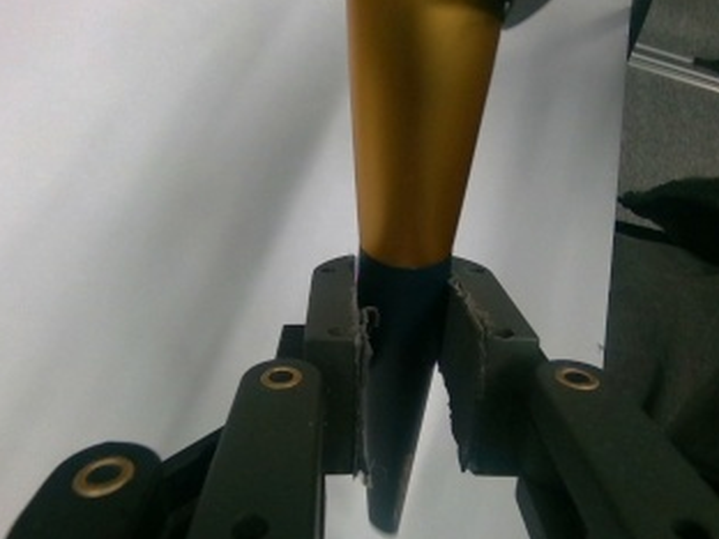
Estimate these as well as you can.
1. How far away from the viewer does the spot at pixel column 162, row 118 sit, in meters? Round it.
That's 0.24 meters.
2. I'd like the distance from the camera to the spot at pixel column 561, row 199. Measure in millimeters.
About 240 millimeters from the camera.
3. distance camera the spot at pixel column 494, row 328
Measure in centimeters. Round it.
Roughly 8 centimeters.
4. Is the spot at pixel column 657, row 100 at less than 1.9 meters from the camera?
Yes.
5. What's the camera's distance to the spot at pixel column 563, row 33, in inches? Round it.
Estimated at 12 inches.
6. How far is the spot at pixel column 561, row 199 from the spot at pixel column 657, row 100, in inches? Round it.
Approximately 50 inches.
